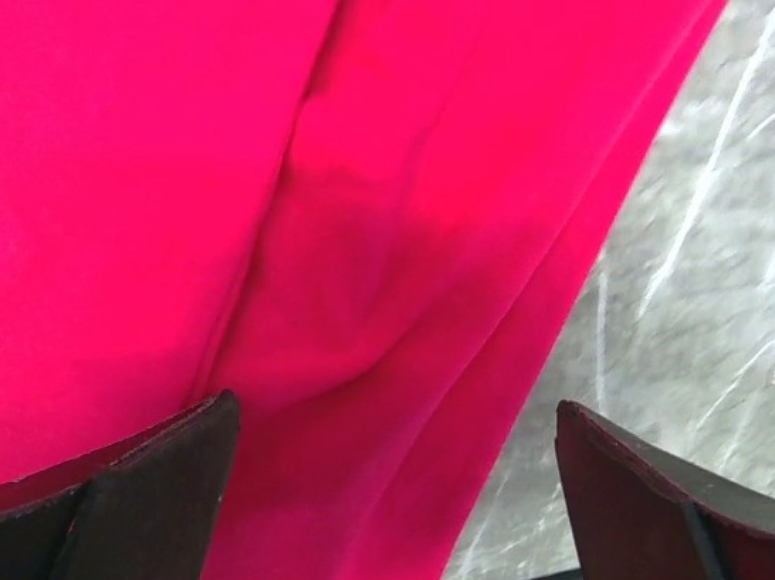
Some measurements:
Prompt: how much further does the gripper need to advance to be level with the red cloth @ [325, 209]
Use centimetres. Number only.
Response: 4.5

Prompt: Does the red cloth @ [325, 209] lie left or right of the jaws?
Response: left

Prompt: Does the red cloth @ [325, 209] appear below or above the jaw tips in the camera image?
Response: above

